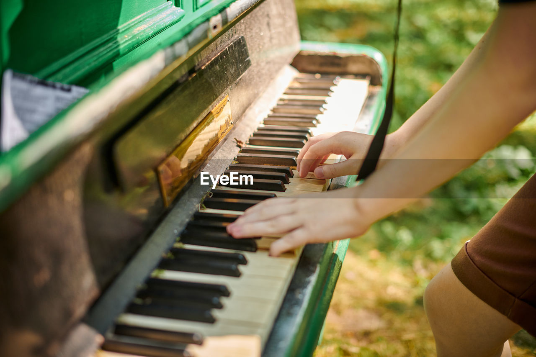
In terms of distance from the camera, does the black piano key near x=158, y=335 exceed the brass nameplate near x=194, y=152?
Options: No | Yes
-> No
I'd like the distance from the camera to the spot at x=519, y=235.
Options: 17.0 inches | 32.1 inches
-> 32.1 inches
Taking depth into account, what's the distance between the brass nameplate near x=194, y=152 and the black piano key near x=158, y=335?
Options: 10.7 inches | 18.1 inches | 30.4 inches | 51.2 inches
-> 10.7 inches
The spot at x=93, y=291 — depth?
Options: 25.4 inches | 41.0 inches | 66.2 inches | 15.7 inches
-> 25.4 inches
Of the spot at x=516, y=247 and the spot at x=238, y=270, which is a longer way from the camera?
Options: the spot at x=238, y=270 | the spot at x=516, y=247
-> the spot at x=516, y=247
